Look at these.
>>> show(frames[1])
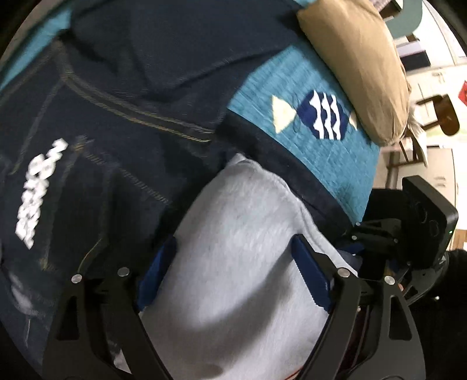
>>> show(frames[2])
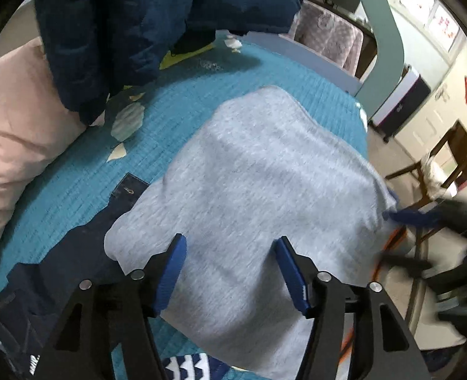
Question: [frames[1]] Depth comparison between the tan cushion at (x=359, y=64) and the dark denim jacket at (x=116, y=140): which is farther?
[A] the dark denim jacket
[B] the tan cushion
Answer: B

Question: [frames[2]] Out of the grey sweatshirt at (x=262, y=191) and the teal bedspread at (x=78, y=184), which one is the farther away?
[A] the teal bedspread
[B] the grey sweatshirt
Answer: A

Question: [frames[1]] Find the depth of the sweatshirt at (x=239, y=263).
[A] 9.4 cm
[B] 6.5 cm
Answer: A

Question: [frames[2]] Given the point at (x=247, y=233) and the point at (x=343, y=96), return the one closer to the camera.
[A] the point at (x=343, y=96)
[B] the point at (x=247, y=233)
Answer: B

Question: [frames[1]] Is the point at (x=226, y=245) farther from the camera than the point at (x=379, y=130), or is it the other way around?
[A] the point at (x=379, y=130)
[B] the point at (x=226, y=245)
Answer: A

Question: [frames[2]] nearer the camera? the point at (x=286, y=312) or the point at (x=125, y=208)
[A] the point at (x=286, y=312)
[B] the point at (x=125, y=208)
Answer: A

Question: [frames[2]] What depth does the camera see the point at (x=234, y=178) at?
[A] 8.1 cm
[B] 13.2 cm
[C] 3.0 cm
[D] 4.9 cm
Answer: B

